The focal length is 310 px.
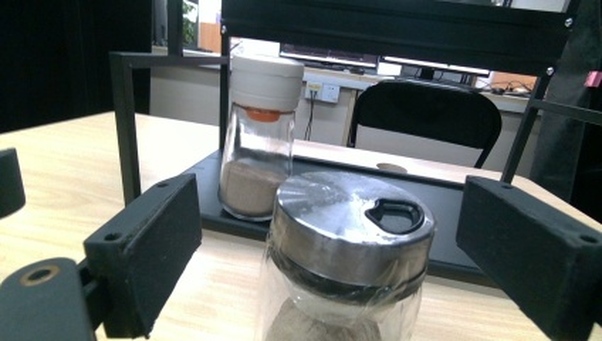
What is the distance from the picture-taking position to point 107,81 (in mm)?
1482

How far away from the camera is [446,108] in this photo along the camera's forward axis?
99.8 cm

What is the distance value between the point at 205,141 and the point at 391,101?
67.8 centimetres

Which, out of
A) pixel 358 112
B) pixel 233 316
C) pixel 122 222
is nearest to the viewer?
pixel 122 222

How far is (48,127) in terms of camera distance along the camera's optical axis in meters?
0.594

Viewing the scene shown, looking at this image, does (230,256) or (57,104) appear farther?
(57,104)

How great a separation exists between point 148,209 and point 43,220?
1.063ft

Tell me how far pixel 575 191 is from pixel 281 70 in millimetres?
1462

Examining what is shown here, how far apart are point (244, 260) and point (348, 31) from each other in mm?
283

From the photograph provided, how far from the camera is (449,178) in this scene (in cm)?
57.4

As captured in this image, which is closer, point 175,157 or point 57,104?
point 175,157

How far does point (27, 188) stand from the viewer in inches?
14.25

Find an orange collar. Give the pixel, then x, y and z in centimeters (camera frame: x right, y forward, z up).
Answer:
(263, 115), at (-3.6, 30.6, 5.4)

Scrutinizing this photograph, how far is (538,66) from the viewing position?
357mm

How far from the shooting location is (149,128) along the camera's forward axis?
678 millimetres

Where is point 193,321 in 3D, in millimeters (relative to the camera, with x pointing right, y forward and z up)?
(-76, 220, -107)

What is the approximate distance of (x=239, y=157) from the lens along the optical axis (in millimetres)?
326

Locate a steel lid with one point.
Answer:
[351,235]

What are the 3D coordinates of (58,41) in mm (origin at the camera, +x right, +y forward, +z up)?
(-1067, 1359, 571)
